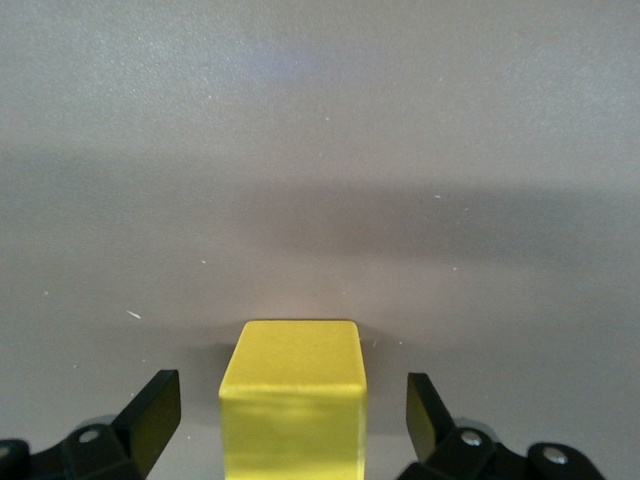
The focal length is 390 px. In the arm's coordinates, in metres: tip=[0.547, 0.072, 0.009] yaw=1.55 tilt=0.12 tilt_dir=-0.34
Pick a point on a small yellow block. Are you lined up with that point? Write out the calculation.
Small yellow block: pixel (294, 401)
Going straight down, the gripper lands at: (297, 382)
Error right in the picture ≈ 0.003 m
Error up in the picture ≈ 0.014 m (as if seen from straight overhead; perspective puts the point's pixel below the landing spot)
Picture right, in the arm's axes = (cos(yaw), sin(yaw)) = (cos(1.55), sin(1.55)) = (0.021, 1.000)
Picture up, in the arm's axes = (-sin(yaw), cos(yaw)) = (-1.000, 0.021)
Move = error right × picture right + error up × picture up = 0.003 × (0.021, 1.000) + 0.014 × (-1.000, 0.021) = (-0.014, 0.003) m
Goal = tip + move = (0.547, 0.072) + (-0.014, 0.003) = (0.533, 0.075) m
Distance to move = √((-0.014)² + 0.003²) = 0.014 m
Lined up (within 0.02 m)? 0.014 < 0.02, so yes
